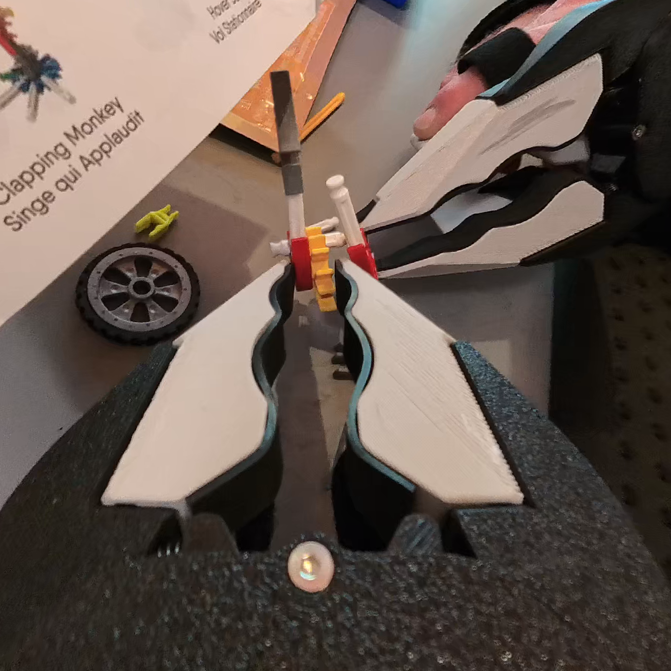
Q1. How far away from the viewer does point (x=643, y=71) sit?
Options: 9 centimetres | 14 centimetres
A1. 14 centimetres

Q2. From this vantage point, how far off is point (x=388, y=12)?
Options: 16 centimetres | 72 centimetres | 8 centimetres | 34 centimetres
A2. 34 centimetres

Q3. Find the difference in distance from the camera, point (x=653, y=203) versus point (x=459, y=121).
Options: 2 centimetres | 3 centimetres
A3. 3 centimetres

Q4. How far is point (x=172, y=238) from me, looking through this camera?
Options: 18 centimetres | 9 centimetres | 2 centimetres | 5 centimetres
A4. 18 centimetres

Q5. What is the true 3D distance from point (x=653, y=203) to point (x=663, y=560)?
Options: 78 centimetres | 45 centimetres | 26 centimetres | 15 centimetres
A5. 15 centimetres

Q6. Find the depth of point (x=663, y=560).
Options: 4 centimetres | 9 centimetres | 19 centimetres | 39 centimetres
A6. 19 centimetres

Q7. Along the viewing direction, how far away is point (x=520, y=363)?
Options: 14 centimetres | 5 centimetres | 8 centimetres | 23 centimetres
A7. 23 centimetres

